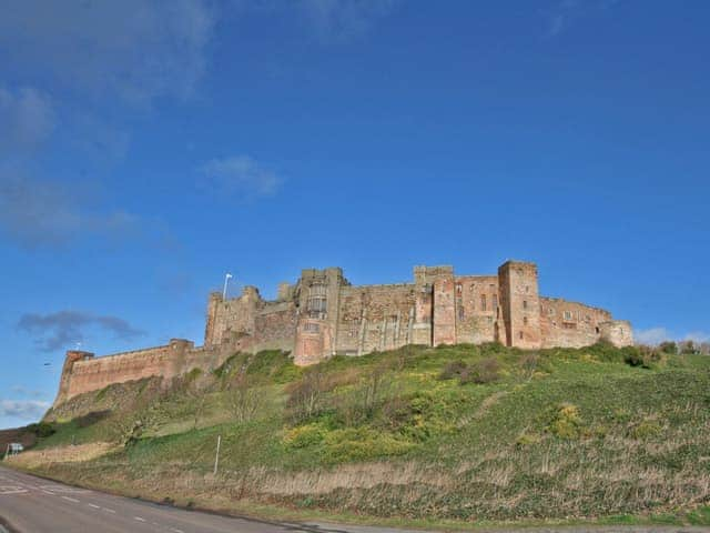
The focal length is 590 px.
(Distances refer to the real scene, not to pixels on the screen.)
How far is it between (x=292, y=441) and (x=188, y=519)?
1383cm

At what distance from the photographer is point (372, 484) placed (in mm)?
19906

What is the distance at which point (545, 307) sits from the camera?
57438mm

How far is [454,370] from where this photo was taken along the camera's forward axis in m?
44.3

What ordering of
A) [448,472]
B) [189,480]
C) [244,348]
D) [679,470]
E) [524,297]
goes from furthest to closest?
1. [244,348]
2. [524,297]
3. [189,480]
4. [448,472]
5. [679,470]

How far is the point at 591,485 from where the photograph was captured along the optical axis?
52.2ft

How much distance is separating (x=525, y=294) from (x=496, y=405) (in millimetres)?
28346

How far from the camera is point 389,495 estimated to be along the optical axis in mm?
18250

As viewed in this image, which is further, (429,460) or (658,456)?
(429,460)

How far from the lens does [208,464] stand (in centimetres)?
3028

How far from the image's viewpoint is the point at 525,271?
56812 millimetres

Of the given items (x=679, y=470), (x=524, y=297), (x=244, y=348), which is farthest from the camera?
(x=244, y=348)

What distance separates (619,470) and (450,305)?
41494 millimetres

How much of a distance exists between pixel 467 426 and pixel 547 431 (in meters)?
4.41

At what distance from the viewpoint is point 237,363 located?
6638cm

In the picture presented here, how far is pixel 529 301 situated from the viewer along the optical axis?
55938 millimetres

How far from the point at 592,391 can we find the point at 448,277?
3058 cm

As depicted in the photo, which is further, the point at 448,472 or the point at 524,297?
the point at 524,297

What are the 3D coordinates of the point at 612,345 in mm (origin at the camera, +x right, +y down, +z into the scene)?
(24650, 7581, 56781)

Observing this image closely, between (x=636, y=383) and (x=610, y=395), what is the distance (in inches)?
118

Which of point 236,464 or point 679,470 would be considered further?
point 236,464

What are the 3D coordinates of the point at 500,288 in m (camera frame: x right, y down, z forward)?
(14.16, 2.10, 57.66)

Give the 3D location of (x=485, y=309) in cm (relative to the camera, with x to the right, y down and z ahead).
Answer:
(1264, 414, 5759)
